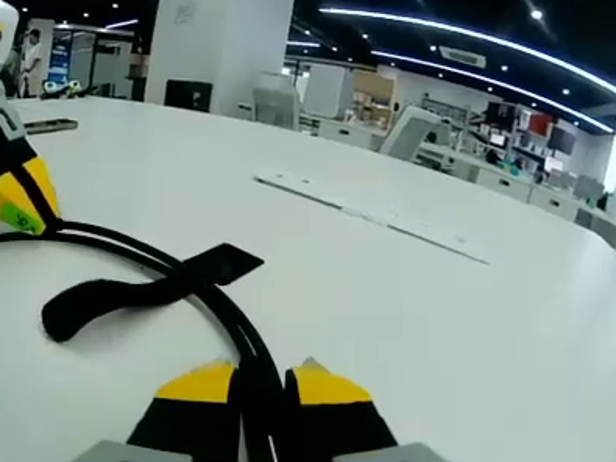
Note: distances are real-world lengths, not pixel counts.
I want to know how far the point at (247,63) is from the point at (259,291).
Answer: 3013 millimeters
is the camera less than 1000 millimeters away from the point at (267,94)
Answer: Nope
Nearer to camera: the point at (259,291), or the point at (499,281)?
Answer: The point at (259,291)
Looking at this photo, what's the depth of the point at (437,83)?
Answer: 5133 millimeters
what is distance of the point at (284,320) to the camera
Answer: 162 millimeters
